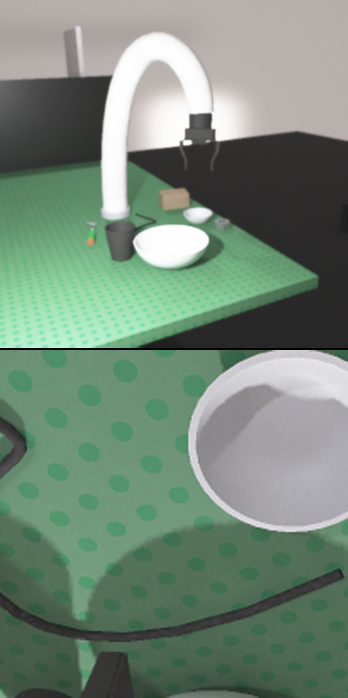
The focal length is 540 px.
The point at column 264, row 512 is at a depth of 9 inches.
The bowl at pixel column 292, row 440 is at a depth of 9 inches.
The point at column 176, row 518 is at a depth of 11 inches.
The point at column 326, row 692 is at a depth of 14 inches.
